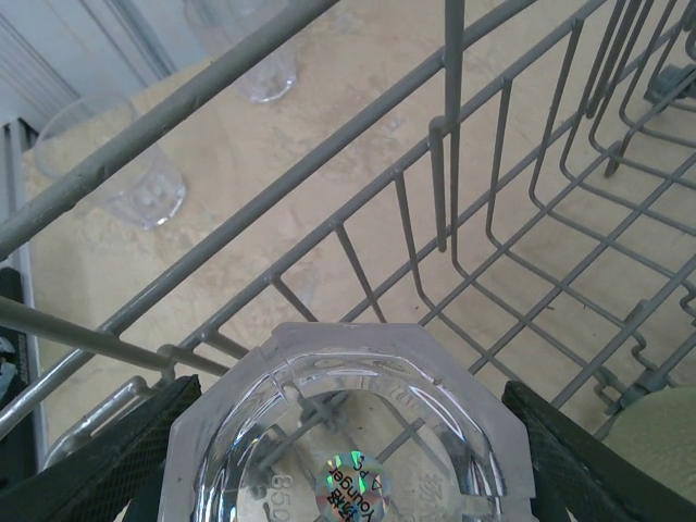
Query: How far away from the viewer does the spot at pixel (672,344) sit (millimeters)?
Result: I'd say 254 mm.
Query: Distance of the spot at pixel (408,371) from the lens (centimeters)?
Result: Around 8.8 cm.
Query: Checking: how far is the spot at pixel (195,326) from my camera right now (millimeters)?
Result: Looks like 328 mm.
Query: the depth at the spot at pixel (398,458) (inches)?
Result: The depth is 3.4 in.
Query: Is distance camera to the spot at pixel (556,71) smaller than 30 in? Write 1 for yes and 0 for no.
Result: 1
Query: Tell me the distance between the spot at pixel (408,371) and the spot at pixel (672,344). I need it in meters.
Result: About 0.249 m apart.
